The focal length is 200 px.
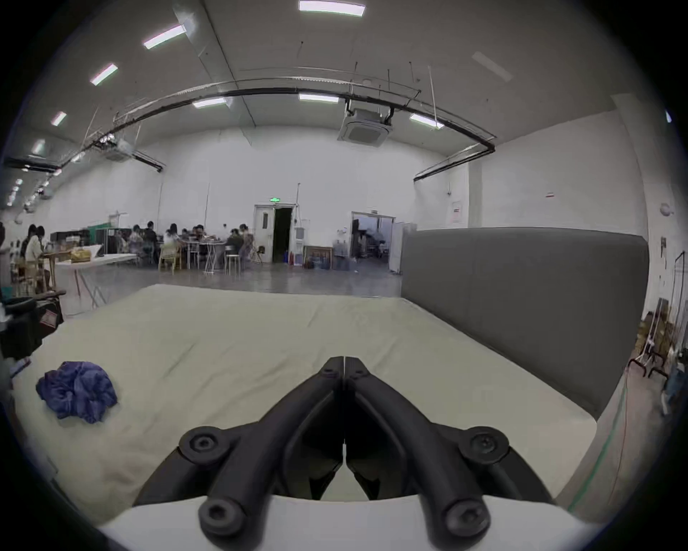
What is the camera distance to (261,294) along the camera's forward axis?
1.295m

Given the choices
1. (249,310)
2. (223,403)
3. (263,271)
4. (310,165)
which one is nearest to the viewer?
(223,403)

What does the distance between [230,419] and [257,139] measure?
9.093 metres

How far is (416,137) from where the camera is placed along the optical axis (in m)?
6.876

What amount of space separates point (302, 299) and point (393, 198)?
26.427ft

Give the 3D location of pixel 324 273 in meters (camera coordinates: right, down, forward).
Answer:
(-0.606, -0.072, 6.496)

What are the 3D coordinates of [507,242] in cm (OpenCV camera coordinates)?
(64.7, -13.2, 63.4)

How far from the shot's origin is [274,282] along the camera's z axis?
15.637ft

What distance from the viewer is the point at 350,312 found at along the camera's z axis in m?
1.124

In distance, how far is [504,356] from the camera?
608 mm

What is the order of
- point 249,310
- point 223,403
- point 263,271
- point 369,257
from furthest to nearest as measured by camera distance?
point 369,257 → point 263,271 → point 249,310 → point 223,403

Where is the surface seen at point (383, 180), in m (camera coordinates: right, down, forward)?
(1.670, -4.024, 7.904)

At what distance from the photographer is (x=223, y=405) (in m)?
0.354

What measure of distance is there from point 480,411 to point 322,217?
791.3 centimetres

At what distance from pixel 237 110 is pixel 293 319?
7.421 metres

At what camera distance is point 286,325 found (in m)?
0.857

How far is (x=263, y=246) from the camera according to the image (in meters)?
7.420

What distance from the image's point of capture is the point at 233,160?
6.540m

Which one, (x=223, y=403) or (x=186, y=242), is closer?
(x=223, y=403)

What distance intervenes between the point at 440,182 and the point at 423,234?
9.080 metres

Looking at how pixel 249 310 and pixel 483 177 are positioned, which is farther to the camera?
pixel 483 177

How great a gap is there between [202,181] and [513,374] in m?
9.576

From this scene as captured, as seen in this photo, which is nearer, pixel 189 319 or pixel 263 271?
pixel 189 319
